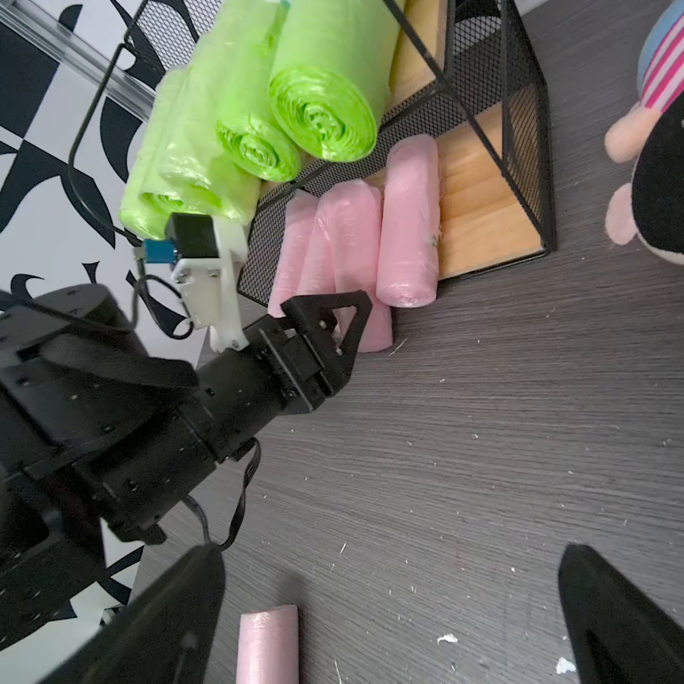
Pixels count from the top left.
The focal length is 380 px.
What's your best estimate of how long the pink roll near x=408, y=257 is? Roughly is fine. 6 in
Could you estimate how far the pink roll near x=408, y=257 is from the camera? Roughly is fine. 12 in
